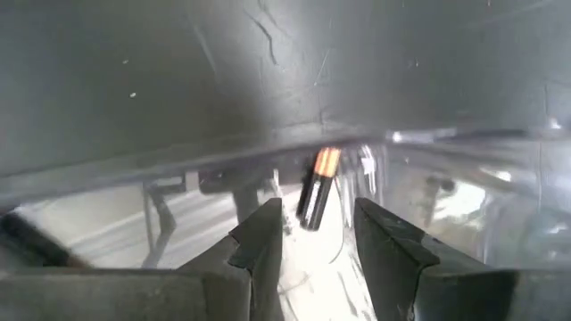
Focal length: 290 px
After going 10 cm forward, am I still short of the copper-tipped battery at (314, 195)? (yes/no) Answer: No
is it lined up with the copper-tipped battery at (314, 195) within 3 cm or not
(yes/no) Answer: Yes
